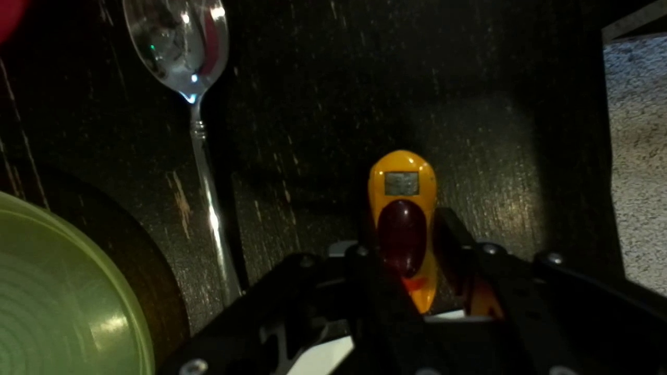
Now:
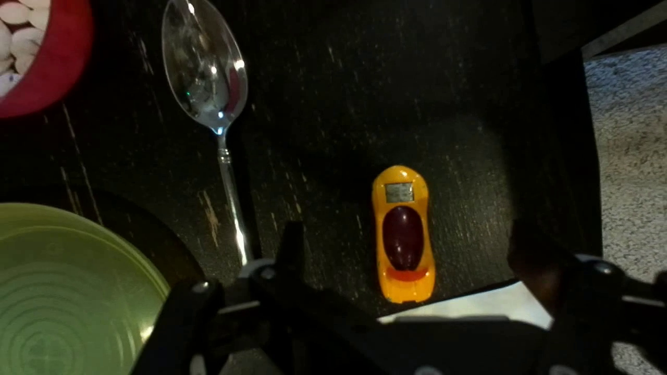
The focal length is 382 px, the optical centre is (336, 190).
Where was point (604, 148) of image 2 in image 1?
[613, 139]
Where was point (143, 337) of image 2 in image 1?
[98, 342]
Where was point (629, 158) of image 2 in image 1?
[638, 151]
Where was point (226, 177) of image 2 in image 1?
[200, 156]
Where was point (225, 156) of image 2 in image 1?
[199, 130]
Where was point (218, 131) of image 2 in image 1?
[190, 99]
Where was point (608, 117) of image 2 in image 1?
[619, 107]
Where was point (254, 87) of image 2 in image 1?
[237, 45]
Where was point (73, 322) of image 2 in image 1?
[14, 322]
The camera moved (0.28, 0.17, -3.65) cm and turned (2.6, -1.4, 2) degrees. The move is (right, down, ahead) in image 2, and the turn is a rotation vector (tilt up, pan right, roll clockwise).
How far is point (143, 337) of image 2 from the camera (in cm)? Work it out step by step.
Same point in image 1: (98, 342)
Lens distortion: small
Corrected for the turn = (98, 342) rotated by (-2.6, 1.4, -2) degrees = (112, 368)
Disparity in x = 112 - 143 = -31 px
Pixels from centre = 112 - 336 = -224 px
Depth = (focal length * move right - pixels from centre * move ahead) / disparity = (382 * 0.28 - (-224) * (-3.65)) / (-31) = (106.96 - 817.6) / (-31) = -710.64 / (-31) = 22.9 cm
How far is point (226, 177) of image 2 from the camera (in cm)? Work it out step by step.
Same point in image 1: (200, 156)
Lens distortion: small
Corrected for the turn = (200, 156) rotated by (-2.6, 1.4, -2) degrees = (210, 178)
Disparity in x = 210 - 226 = -16 px
Pixels from centre = 210 - 336 = -126 px
Depth = (focal length * move right - pixels from centre * move ahead) / disparity = (382 * 0.28 - (-126) * (-3.65)) / (-16) = (106.96 - 459.9) / (-16) = -352.94 / (-16) = 22.1 cm
